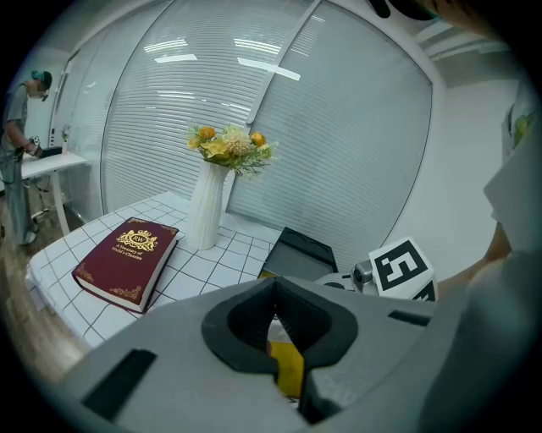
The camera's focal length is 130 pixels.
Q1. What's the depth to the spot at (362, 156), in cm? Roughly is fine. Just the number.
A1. 56

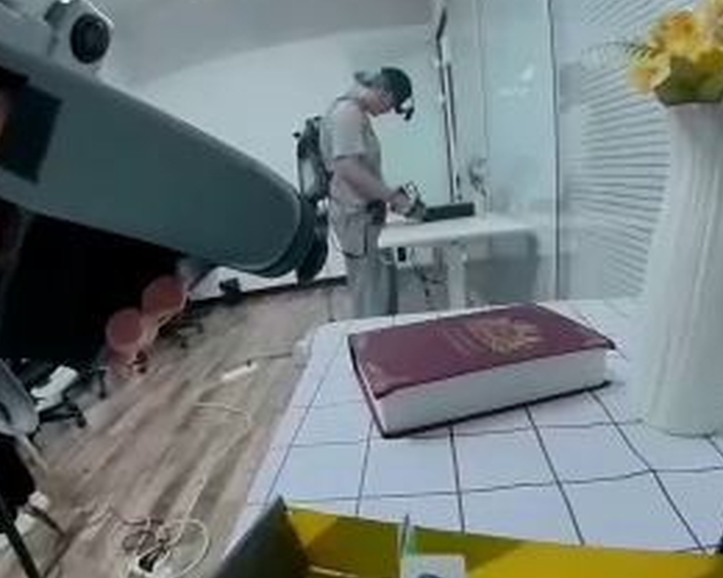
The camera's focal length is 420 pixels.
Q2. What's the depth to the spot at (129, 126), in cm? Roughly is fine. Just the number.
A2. 9

